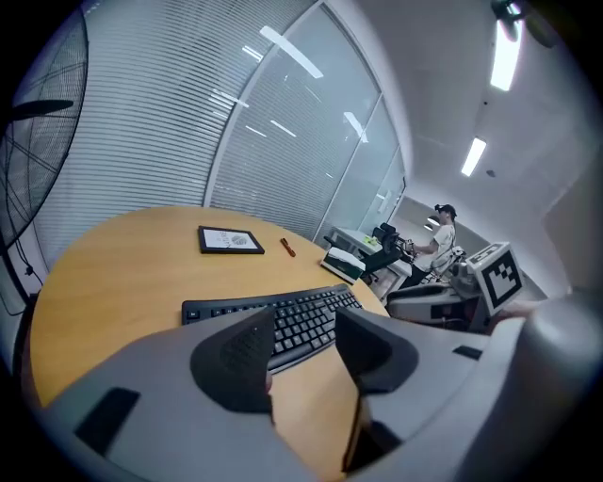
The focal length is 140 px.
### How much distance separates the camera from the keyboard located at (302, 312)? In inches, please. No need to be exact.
I'd estimate 11 inches.

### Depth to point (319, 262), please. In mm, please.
Approximately 618 millimetres.

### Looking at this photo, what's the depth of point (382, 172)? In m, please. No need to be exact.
Point (382, 172) sits about 1.84 metres away.

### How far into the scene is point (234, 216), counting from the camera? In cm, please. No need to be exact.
67 centimetres, roughly.

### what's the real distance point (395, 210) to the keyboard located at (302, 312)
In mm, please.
approx 4057 millimetres

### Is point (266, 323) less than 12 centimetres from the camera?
Yes

